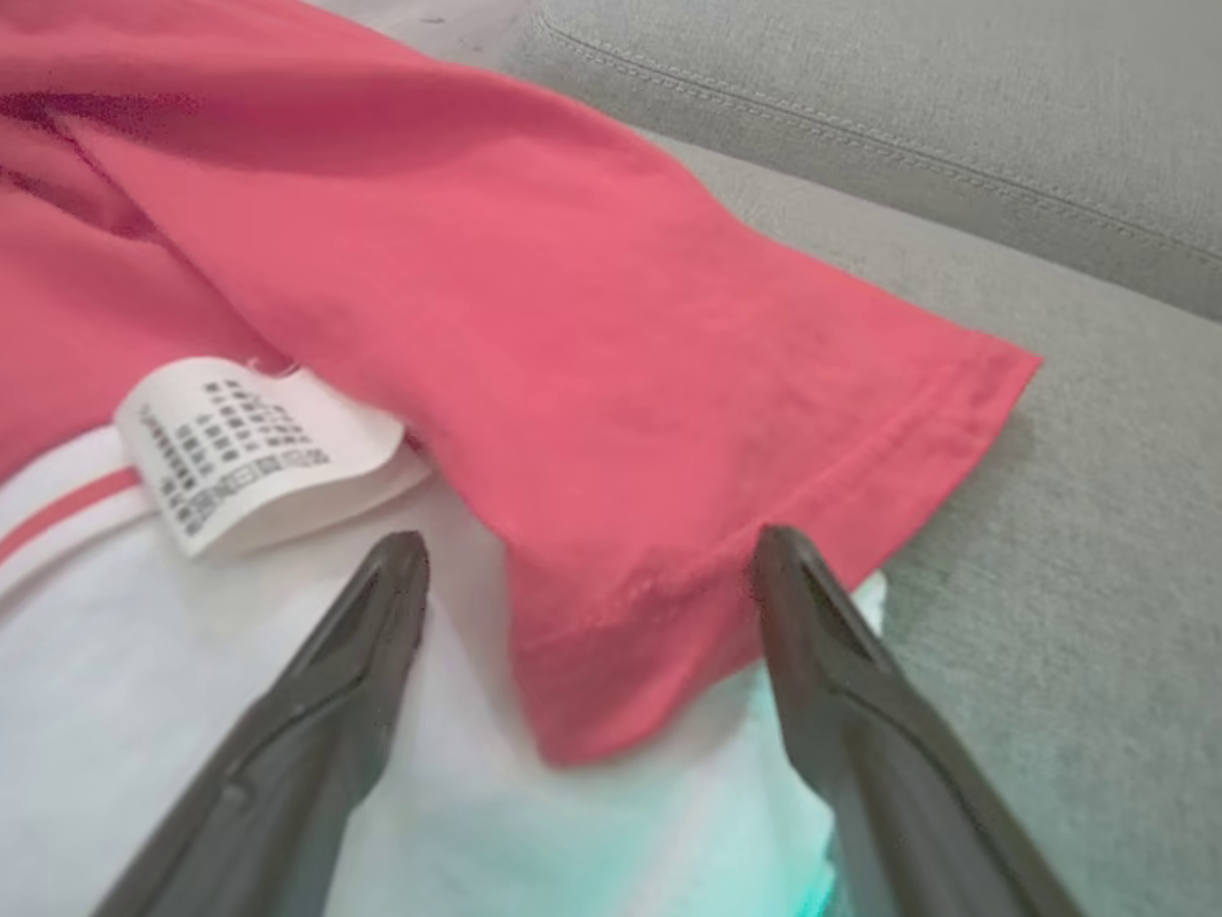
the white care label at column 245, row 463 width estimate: 1.1 inches.
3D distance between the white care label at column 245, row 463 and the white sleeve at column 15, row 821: 1.9 inches.
